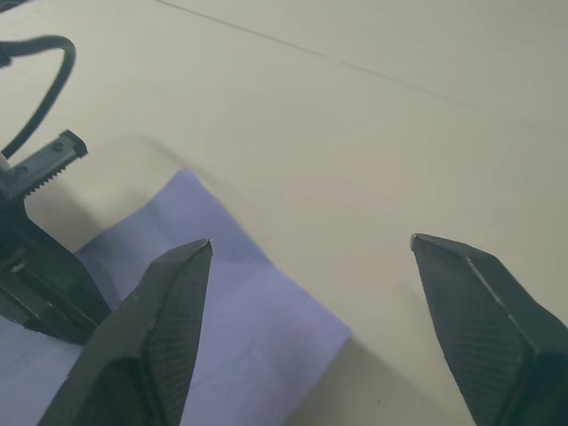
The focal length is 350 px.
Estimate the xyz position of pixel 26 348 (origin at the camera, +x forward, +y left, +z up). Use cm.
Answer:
(15.5, 11.7, -6.2)

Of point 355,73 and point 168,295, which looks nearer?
point 168,295

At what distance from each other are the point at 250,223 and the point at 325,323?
66 millimetres

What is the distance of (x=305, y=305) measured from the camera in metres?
0.135

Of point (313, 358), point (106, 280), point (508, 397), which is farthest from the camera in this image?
point (106, 280)

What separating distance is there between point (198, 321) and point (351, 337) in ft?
0.209

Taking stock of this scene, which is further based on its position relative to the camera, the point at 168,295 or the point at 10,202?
the point at 10,202

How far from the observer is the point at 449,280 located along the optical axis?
0.081 meters

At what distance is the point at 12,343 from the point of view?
156 mm

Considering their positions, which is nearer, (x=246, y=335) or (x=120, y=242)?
(x=246, y=335)

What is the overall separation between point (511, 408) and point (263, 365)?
0.260 feet

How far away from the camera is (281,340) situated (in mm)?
126

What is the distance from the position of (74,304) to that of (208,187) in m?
0.086

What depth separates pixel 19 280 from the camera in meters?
0.140

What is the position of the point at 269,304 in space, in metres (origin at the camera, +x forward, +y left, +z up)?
(0.138, 0.006, -0.037)

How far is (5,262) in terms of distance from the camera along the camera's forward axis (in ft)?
0.474

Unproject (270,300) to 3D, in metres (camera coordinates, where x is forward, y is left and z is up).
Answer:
(0.139, 0.006, -0.036)

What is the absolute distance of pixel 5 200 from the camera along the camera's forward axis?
0.147m

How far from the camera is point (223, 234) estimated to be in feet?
0.553

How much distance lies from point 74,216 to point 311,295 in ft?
0.470

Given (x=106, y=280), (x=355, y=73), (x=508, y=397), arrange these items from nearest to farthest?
1. (x=508, y=397)
2. (x=106, y=280)
3. (x=355, y=73)

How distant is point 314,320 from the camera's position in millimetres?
130
